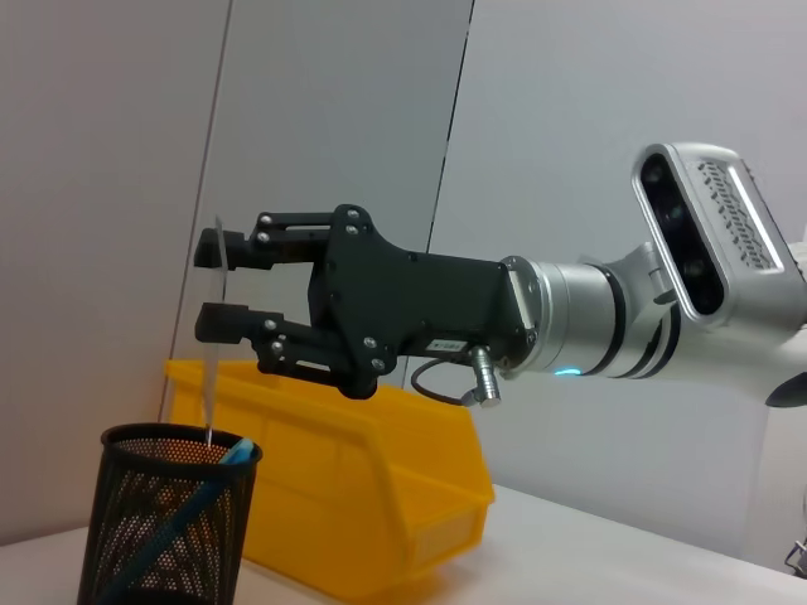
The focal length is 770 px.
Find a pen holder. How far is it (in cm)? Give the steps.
Position in the image: (155, 472)
Edge pixels: (92, 509), (245, 531)
Apparent size = √((245 - 92)² + (531 - 509)²) = 155 px
Real size ≈ 7.6 cm
Distance = focal length × real size / apparent size = 770 × 7.6 / 155 = 37.8 cm
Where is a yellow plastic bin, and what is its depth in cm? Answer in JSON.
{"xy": [373, 490], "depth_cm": 47.4}
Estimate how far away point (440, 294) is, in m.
0.35
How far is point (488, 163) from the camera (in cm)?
91.7
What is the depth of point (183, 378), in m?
0.56
